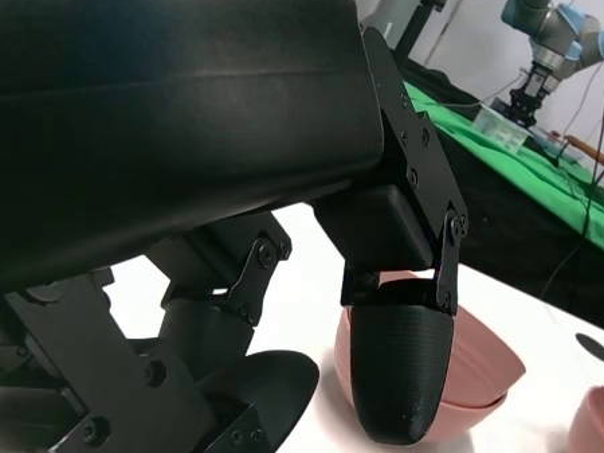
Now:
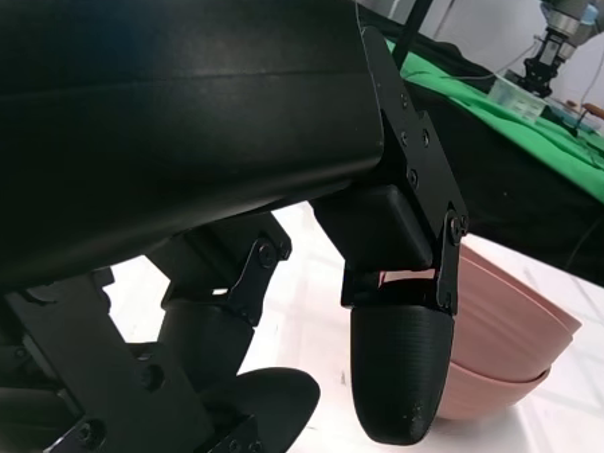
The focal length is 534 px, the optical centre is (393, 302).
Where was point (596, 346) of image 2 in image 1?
[561, 373]
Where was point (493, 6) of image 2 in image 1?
[483, 35]
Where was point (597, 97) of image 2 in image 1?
[579, 130]
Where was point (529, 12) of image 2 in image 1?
[517, 45]
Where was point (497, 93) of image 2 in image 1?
[481, 122]
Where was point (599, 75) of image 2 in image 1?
[580, 111]
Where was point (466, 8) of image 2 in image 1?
[457, 36]
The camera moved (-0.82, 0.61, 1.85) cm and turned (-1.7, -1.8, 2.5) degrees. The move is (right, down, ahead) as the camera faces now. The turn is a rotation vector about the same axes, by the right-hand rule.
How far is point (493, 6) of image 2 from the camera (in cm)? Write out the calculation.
Same point in image 1: (483, 35)
Lens distortion: small
Corrected for the turn = (483, 35) rotated by (1.7, 1.8, -2.5) degrees = (490, 9)
Parallax in x = 490 - 493 = -3 px, too small to triangulate
Estimated depth ~ 193.0 cm
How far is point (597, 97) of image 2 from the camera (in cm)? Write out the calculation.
Same point in image 1: (579, 130)
Lens distortion: small
Corrected for the turn = (579, 130) rotated by (1.7, 1.8, -2.5) degrees = (592, 102)
Parallax in x = 592 - 597 = -5 px, too small to triangulate
Estimated depth ~ 215.1 cm
